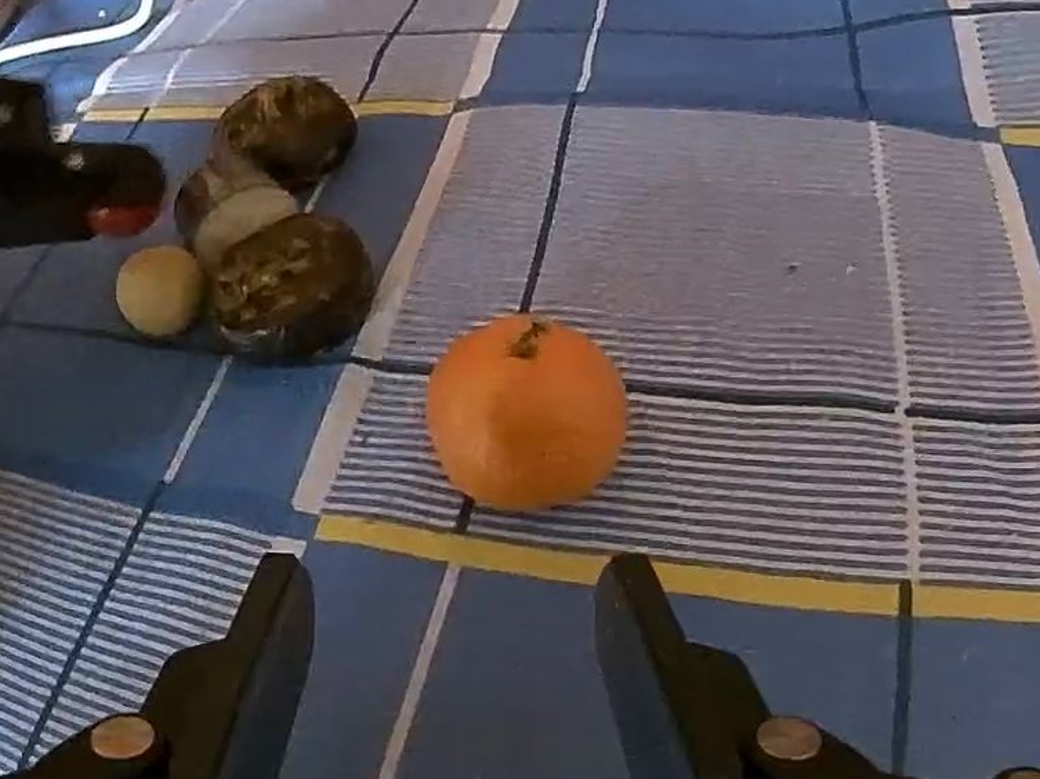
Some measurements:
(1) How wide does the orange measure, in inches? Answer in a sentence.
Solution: The orange measures 1.5 in across.
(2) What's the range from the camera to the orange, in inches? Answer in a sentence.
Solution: In this image, the depth of the orange is roughly 6.3 in.
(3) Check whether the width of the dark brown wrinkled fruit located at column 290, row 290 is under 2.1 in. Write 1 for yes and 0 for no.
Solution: 1
